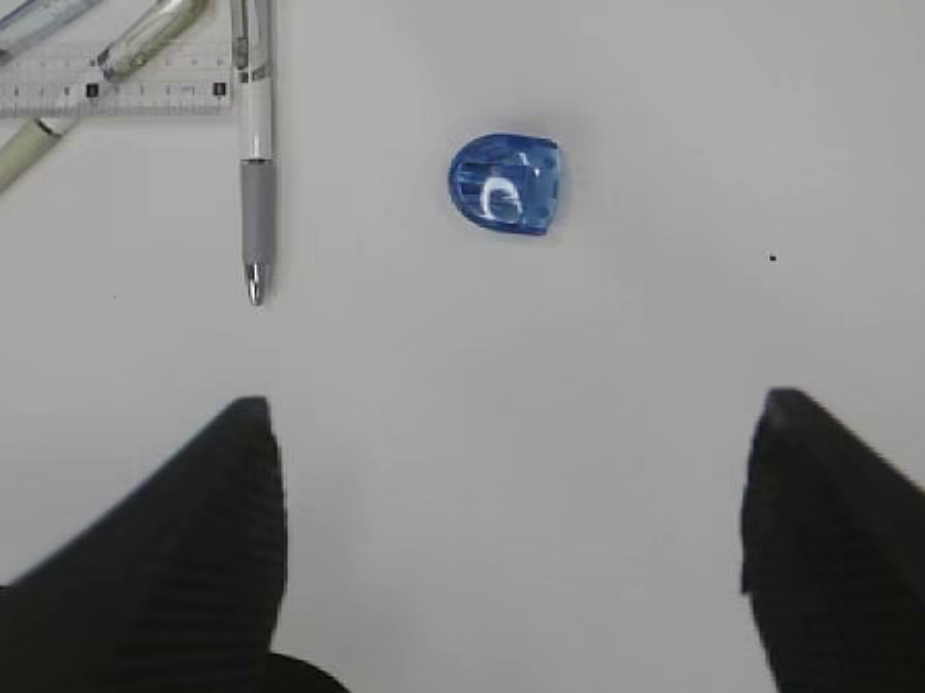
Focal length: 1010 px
Find the distance between the glossy blue oval pencil sharpener and the camera. Approximately 37.1cm.
Within 3cm, is the end effector aimed at the glossy blue oval pencil sharpener? No.
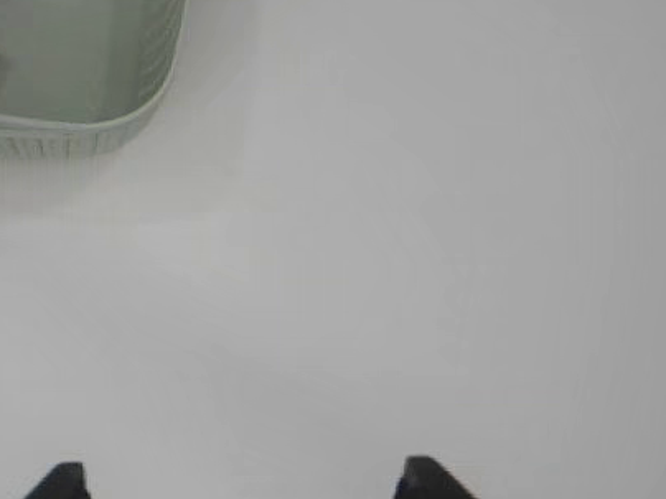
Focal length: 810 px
Find the distance between the basket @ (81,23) and the camera. Approximately 39.8cm.
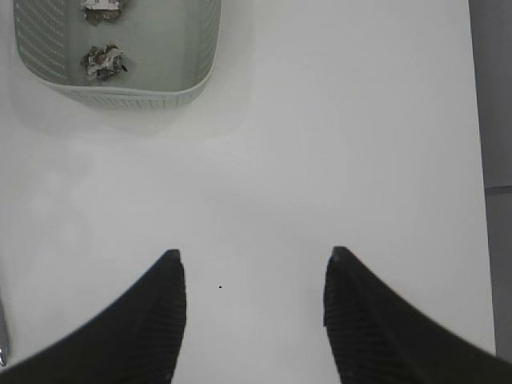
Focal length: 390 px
Find the distance between the basket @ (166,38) and the camera. Approximately 40.4cm.
